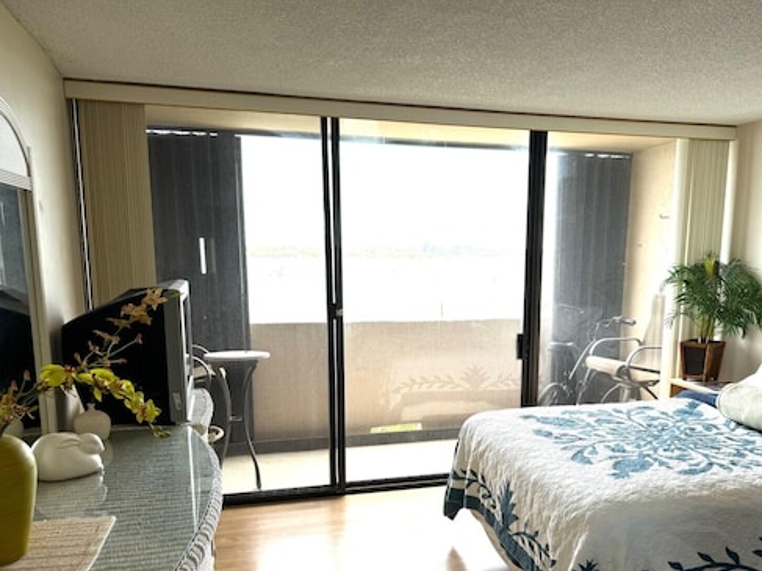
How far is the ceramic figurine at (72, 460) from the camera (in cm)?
190.0
